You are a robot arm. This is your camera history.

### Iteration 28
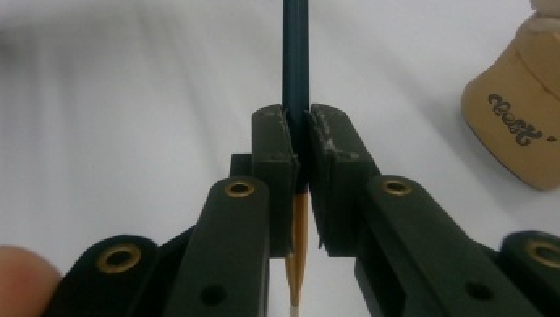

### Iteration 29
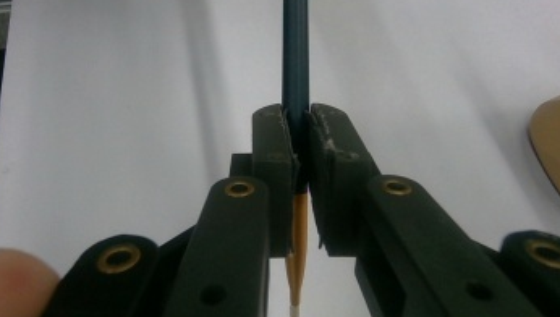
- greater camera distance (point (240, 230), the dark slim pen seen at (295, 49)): dark slim pen seen at (295, 49)
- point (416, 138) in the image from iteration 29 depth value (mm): 205
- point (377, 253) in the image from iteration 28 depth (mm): 74
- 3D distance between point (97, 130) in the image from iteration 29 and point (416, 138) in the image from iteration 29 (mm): 179
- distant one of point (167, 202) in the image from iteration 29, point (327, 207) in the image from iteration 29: point (167, 202) in the image from iteration 29
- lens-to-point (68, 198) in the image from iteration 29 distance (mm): 170
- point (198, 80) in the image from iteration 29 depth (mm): 209
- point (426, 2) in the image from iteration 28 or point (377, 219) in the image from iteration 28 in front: point (377, 219) in the image from iteration 28
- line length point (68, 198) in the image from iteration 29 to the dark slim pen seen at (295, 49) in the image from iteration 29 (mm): 136
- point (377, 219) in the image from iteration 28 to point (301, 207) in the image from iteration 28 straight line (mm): 37
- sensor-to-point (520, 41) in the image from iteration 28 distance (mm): 173
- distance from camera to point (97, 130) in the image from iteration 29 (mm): 188
